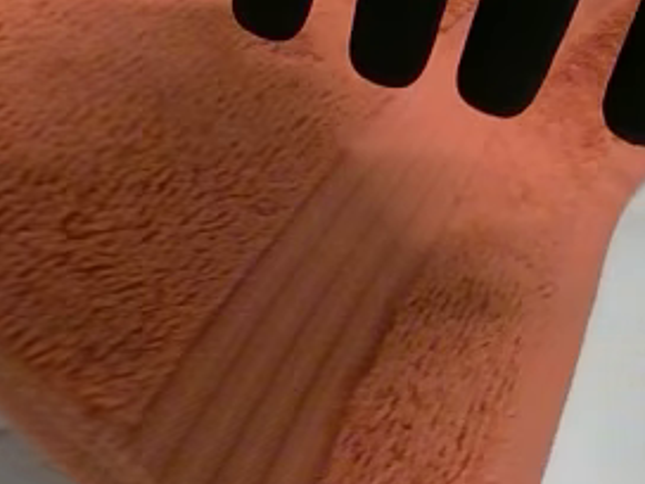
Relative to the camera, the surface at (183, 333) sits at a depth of 0.14 meters.
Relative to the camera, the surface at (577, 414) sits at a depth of 0.21 meters.
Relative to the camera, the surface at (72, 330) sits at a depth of 0.13 meters.
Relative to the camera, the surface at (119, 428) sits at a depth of 0.13 meters.
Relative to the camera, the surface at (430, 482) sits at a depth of 0.16 meters.
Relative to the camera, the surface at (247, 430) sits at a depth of 0.14 meters.
